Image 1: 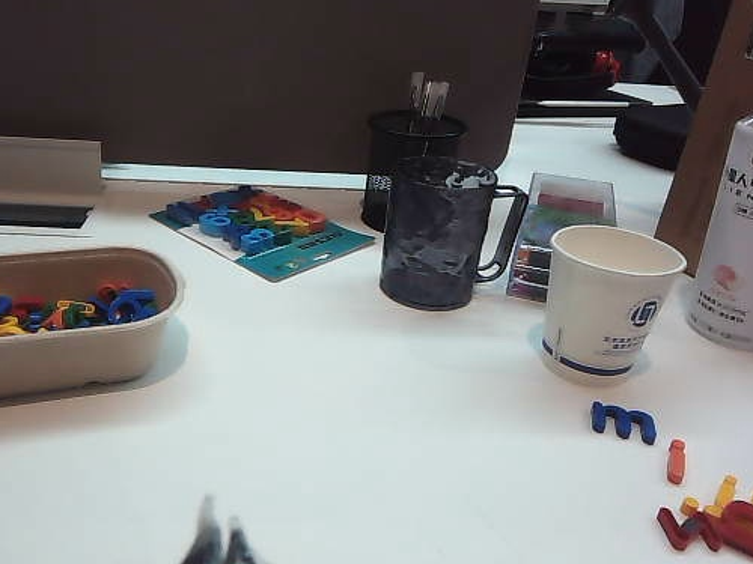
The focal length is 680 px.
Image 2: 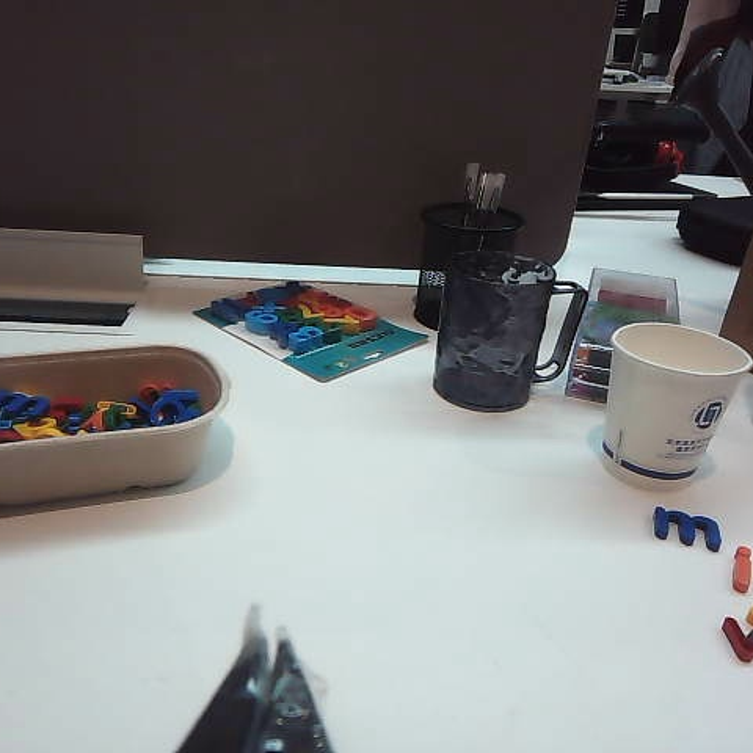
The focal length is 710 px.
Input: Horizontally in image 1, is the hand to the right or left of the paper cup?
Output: Left.
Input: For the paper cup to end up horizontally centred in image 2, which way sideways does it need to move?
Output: Left.
